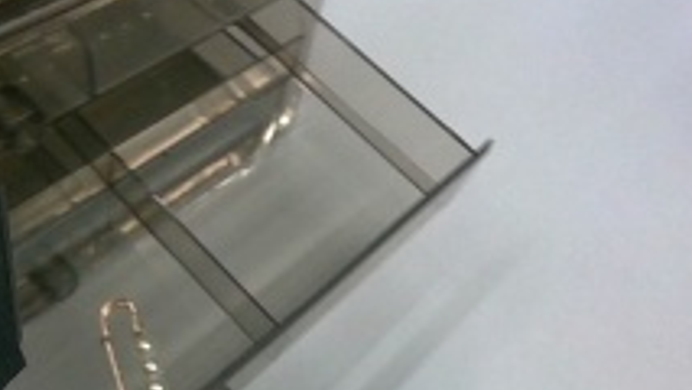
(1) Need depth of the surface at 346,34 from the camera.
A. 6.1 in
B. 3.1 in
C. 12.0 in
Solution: C.
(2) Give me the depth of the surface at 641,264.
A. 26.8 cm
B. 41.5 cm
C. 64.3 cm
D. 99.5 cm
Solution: A.
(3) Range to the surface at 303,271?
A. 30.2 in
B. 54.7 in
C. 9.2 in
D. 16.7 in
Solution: C.
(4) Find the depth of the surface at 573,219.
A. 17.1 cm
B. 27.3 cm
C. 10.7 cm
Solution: B.
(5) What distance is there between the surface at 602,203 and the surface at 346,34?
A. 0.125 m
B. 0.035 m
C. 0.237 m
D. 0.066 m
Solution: A.
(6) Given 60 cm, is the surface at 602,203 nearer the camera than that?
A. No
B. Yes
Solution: B.
